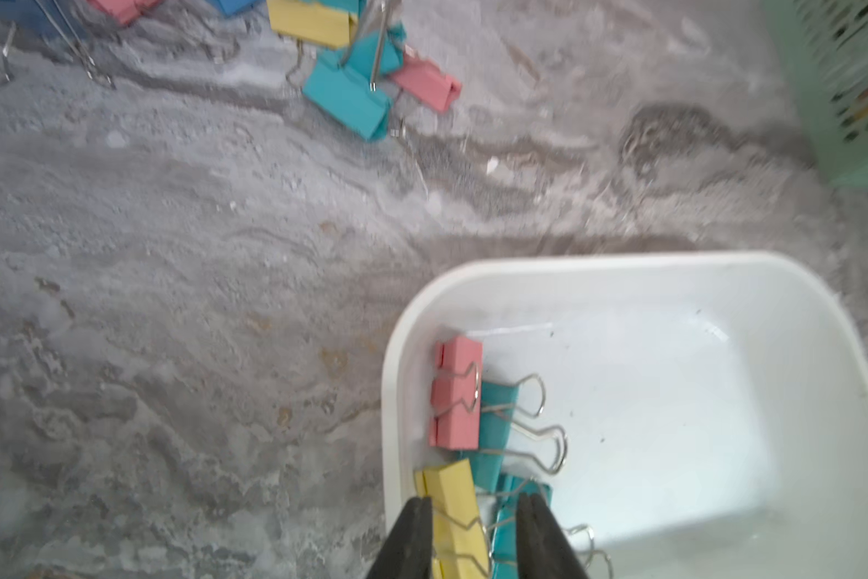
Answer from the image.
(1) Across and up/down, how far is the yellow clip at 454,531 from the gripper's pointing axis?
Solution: Left: 0.3 inches, down: 2.7 inches.
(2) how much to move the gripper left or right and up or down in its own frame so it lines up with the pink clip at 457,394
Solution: Left: 0.3 inches, down: 1.1 inches.
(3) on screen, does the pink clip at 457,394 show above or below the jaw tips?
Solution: Above.
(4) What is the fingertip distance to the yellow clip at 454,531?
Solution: Approximately 3.1 inches.
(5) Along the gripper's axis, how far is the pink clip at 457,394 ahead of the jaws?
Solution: Approximately 2.9 inches.
